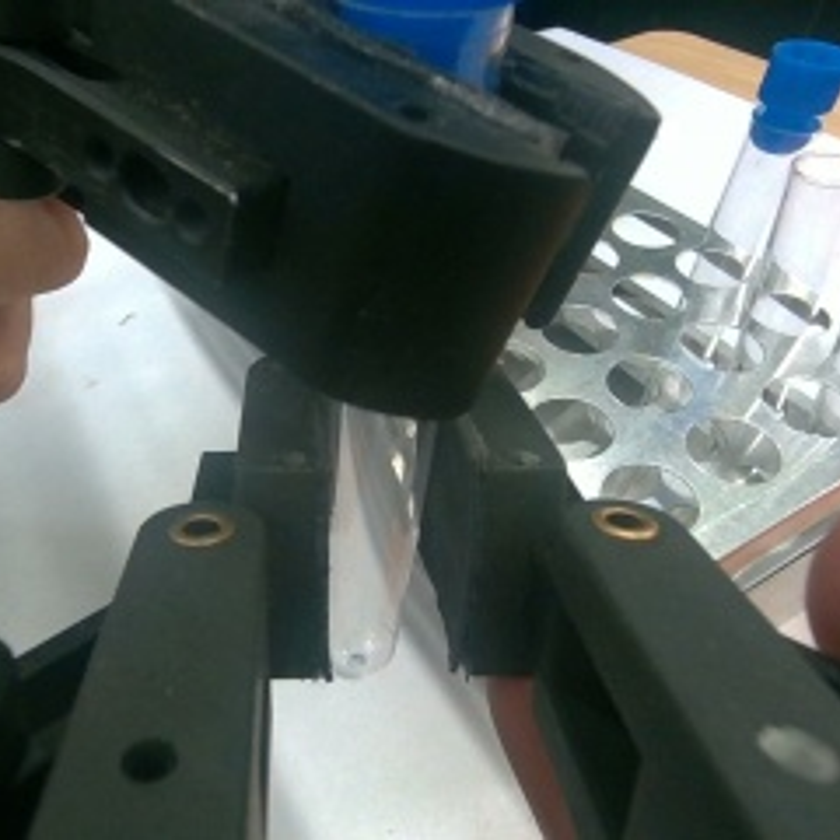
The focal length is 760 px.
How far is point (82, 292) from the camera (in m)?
0.34
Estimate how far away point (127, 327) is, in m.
0.32
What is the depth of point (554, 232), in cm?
5.6
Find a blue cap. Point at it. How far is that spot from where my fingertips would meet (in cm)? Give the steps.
Where the fingertips would meet: pixel (374, 463), depth ≈ 11.2 cm
Blue cap: pixel (813, 64), depth ≈ 15.9 cm
Ahead = object depth - fingertip depth = 15.9 - 11.2 = 4.7 cm
Right of the fingertips ≈ 9.7 cm
Down from the fingertips ≈ -8.1 cm
Straight-line distance = sqrt(ahead^2 + right^2 + down^2) = sqrt(4.7^2 + 9.7^2 + (-8.1)^2) = 13.5 cm
